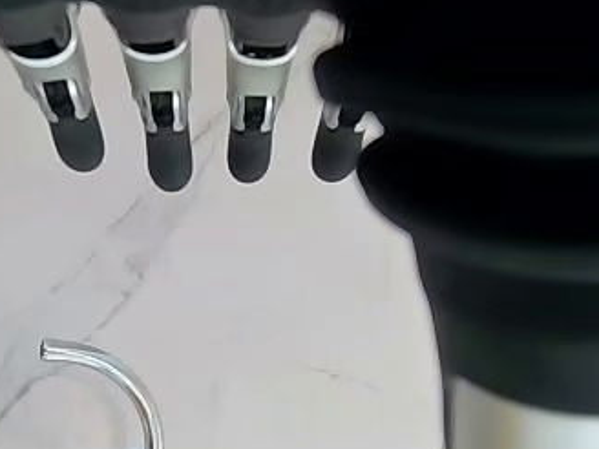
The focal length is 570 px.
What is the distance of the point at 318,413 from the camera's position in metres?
0.732

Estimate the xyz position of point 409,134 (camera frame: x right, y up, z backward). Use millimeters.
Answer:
(12, 10, -68)

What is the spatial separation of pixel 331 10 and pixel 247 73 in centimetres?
7.5

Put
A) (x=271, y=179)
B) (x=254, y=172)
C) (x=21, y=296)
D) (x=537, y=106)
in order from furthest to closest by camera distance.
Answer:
(x=271, y=179) > (x=21, y=296) > (x=254, y=172) > (x=537, y=106)

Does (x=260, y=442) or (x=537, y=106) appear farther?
(x=260, y=442)

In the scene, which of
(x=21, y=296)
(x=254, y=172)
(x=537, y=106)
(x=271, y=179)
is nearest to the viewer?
(x=537, y=106)

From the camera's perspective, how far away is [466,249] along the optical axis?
0.064 m

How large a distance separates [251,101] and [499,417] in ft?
0.358

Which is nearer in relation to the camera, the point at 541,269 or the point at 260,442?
the point at 541,269

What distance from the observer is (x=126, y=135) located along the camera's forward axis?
0.733 m

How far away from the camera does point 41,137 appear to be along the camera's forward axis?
68.7cm

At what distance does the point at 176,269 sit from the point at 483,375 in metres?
0.660

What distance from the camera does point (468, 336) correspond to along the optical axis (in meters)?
0.071

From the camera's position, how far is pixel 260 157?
18.1cm

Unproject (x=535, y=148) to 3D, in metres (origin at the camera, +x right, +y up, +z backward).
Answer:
(0.023, 0.007, -0.059)

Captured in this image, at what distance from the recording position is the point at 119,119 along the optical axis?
735mm

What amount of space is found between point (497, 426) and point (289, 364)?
2.231 feet

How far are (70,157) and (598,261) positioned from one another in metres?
0.154

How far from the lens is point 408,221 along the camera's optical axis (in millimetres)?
69

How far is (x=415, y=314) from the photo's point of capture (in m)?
0.850

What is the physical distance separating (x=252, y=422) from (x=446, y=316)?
2.188 ft

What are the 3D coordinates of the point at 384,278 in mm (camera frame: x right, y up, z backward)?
(123, -80, -842)

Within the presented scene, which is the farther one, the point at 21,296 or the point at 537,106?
the point at 21,296
